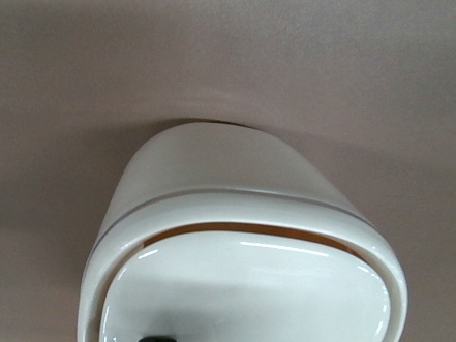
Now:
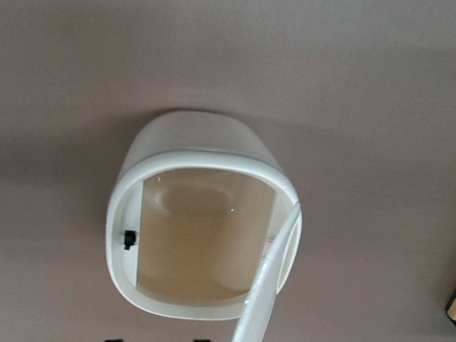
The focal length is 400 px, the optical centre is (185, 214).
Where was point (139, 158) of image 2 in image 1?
[135, 202]
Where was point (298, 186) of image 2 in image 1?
hidden
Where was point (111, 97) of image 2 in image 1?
[97, 102]
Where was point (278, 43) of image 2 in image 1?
[339, 30]
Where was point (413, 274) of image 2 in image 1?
out of view
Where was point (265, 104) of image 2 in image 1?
[313, 117]
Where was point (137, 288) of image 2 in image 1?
out of view
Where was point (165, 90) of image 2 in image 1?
[175, 93]
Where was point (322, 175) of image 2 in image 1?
[383, 214]
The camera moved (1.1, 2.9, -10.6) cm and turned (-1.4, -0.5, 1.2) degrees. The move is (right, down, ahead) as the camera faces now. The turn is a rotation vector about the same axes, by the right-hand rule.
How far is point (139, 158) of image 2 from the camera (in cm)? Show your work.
Match in image 1: (135, 202)
Lens distortion: small
Without the rotation = (135, 202) rotated by (1.4, 0.5, -1.2) degrees = (138, 193)
Shift in y = 193 - 158 = 35 px
Pixels from centre = 193 - 214 = -21 px
Depth = (focal length * move down - pixels from centre * move ahead) / shift = (400 * 2.9 - (-21) * (-10.6)) / 35 = (1160 - 222.6) / 35 = 937.4 / 35 = 26.8 cm
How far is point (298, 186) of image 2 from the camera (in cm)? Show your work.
Match in image 1: hidden, so can't triangulate
Estimated depth ≈ 40.0 cm
